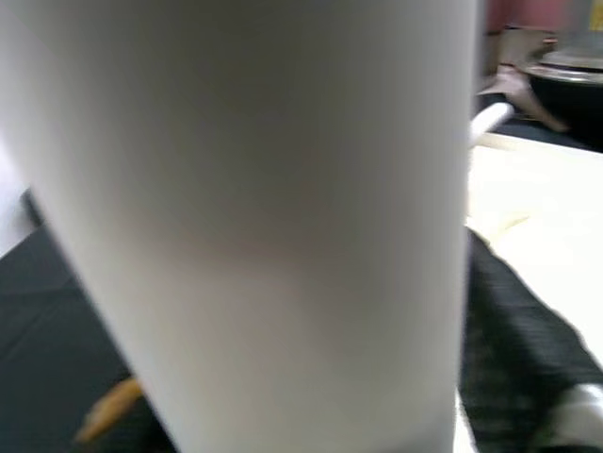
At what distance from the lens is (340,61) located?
0.141 ft

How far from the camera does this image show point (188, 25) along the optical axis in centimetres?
4.0

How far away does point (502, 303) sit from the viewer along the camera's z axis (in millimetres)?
65

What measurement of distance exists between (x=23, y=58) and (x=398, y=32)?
0.042 m

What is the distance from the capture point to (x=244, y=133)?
4.4 cm

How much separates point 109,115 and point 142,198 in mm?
10

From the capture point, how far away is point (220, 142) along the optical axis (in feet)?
0.147

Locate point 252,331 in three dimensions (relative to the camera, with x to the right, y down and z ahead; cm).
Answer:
(-0.7, 1.6, 5.7)

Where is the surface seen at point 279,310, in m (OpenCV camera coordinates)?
(-0.003, 0.013, 0.055)

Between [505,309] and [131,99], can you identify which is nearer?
[131,99]

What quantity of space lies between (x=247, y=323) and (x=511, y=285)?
0.047 m

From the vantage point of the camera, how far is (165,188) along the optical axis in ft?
0.154

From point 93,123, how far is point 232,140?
0.65 inches

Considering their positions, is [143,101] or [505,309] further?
[505,309]

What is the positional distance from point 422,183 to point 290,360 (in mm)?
33

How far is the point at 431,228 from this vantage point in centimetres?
5.7

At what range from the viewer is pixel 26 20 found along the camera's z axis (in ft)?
0.134

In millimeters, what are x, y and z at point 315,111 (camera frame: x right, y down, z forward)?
(2, -13, 44)

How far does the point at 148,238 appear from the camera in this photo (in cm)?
5.0

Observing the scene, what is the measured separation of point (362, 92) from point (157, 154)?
0.025 meters
